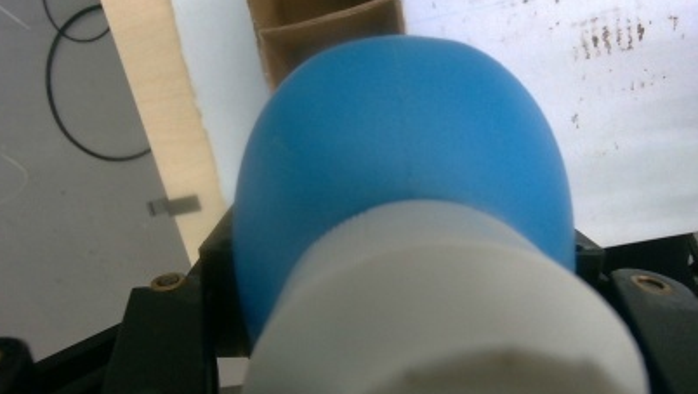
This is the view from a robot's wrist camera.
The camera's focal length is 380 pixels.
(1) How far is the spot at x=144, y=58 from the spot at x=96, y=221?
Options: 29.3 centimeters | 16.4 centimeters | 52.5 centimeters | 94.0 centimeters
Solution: 94.0 centimeters
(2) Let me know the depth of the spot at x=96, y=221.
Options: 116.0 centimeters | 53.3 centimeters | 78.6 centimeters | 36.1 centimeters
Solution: 116.0 centimeters
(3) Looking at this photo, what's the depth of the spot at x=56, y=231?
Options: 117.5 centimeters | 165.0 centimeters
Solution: 117.5 centimeters
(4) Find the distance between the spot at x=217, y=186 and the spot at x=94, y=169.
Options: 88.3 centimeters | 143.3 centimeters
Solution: 88.3 centimeters
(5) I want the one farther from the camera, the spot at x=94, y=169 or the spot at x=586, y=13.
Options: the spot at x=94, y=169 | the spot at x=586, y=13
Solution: the spot at x=94, y=169
